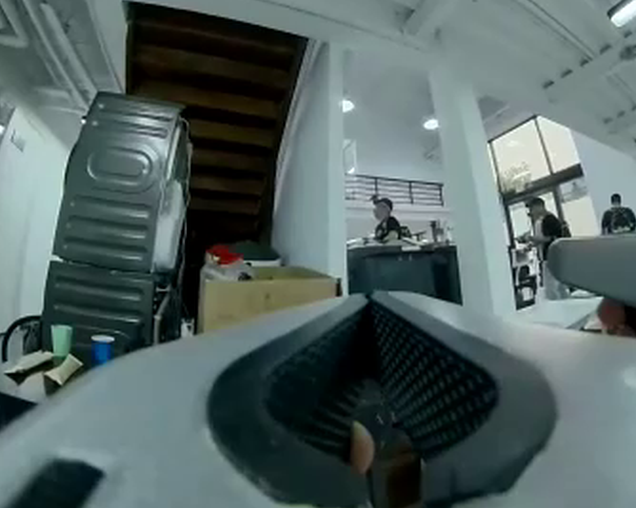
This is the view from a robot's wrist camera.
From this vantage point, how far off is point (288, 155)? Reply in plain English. Maybe 2.46 m.
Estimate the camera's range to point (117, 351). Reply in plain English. 0.91 m or so.
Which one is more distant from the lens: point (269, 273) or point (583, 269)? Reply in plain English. It would be point (269, 273).
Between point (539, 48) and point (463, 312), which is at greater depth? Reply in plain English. Looks like point (539, 48).
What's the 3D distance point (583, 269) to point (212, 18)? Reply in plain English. Just about 2.24 m.
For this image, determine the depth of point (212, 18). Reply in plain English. The depth is 1.47 m.
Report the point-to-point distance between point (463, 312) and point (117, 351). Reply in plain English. 1.13 m
